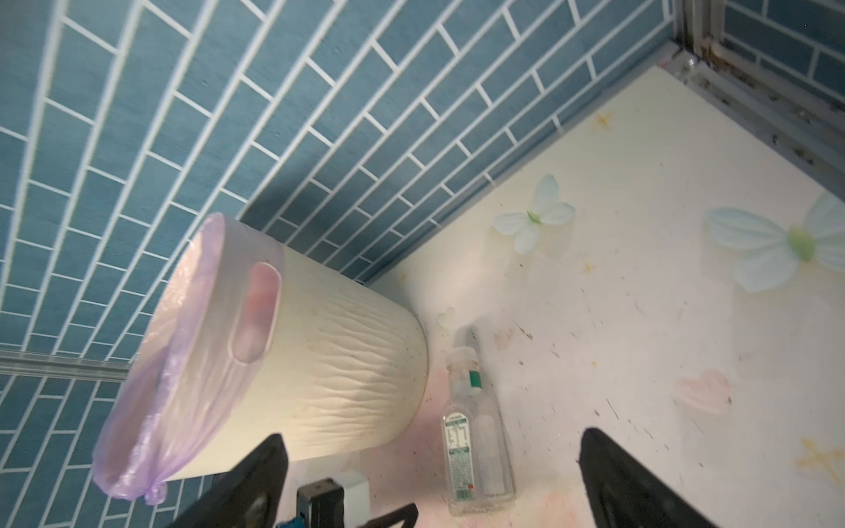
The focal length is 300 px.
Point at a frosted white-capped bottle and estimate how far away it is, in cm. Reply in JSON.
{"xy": [479, 481], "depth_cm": 29.7}
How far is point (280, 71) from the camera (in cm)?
33.4
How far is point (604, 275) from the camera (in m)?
0.34
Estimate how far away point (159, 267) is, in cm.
51.7
